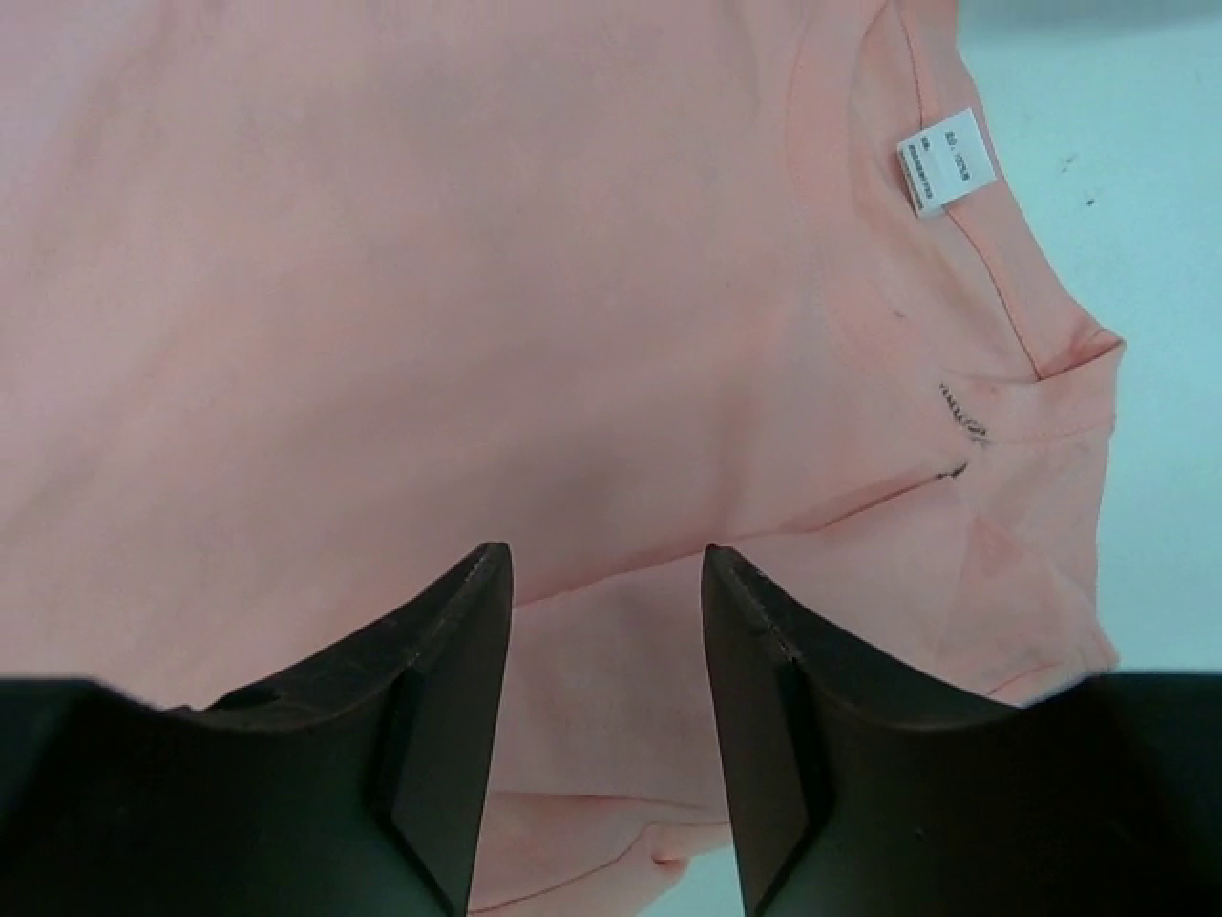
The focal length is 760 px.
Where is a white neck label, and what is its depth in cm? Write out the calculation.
Location: (946, 161)
Opposite edges: (928, 128), (961, 197)
Size in pixels = sqrt((961 - 928)**2 + (197 - 128)**2) = 76 px
Actual size ~ 2.5 cm
Distance = focal length * actual size / size in pixels = 760 * 2.5 / 76 = 25.0 cm
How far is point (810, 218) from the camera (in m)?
0.24
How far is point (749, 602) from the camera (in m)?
0.11
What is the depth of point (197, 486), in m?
0.20
